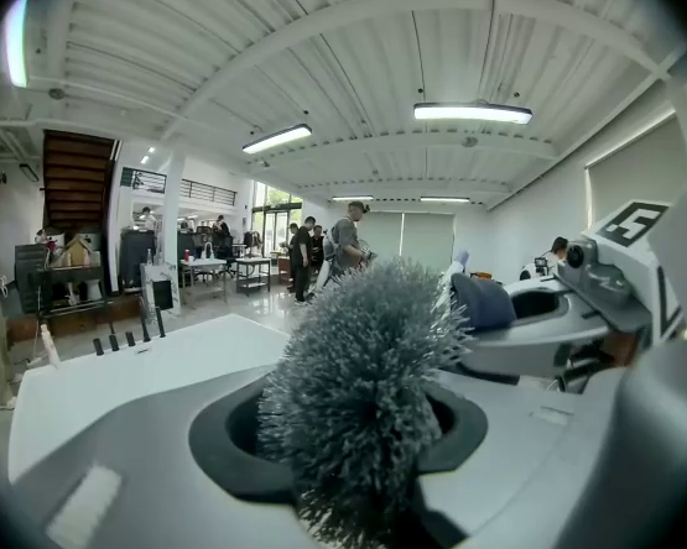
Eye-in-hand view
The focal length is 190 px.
Input: Estimate the real-world distance between point 484,255 and point 355,188.
(A) 2.29 m
(B) 4.15 m
Output: B
Input: Please give distance of point 285,191 from point 269,317.
(A) 3.34 m
(B) 1.63 m
Output: A
Input: Point 295,144 and point 355,188: which one is nearer to the camera?
(A) point 355,188
(B) point 295,144
Output: B
Input: Estimate depth: point 484,255.
(A) 7.90 m
(B) 4.69 m
Output: B
